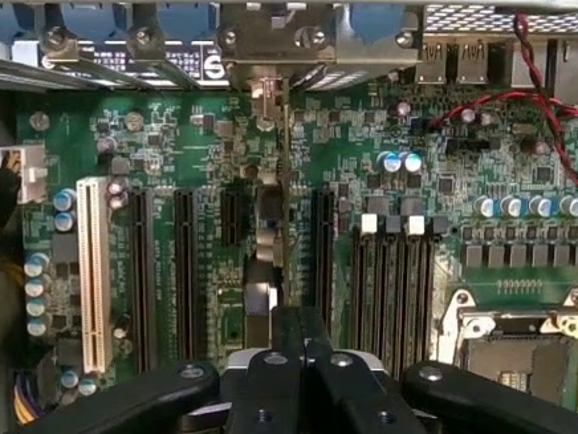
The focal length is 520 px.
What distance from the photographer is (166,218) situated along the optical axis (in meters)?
0.234

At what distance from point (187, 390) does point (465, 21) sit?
0.149m

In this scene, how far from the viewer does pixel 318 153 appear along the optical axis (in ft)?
0.772

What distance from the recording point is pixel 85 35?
107 mm

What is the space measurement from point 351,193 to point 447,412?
0.144 metres

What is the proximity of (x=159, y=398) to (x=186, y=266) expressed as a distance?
13.8 centimetres

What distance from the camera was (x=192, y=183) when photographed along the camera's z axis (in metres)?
0.233

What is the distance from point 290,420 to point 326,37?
0.082 m

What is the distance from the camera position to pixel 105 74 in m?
0.164

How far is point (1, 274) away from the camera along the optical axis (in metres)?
0.225

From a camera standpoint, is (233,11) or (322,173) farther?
(322,173)

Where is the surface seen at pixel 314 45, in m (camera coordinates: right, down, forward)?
(0.006, -0.040, 0.121)

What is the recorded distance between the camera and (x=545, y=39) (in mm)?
205

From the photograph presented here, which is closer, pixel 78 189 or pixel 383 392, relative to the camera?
pixel 383 392

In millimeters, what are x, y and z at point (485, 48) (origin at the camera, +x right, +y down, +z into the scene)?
(81, -70, 217)

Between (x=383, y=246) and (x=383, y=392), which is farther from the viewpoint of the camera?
(x=383, y=246)

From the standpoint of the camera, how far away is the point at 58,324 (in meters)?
0.236

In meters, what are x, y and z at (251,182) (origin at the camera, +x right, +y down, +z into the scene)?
(-0.017, -0.016, 0.235)

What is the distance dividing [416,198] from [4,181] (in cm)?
17.0

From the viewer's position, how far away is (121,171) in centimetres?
22.7

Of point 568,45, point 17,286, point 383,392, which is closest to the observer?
point 383,392

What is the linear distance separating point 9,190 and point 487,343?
0.717ft

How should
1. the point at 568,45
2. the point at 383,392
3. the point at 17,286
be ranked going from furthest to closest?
the point at 17,286, the point at 568,45, the point at 383,392
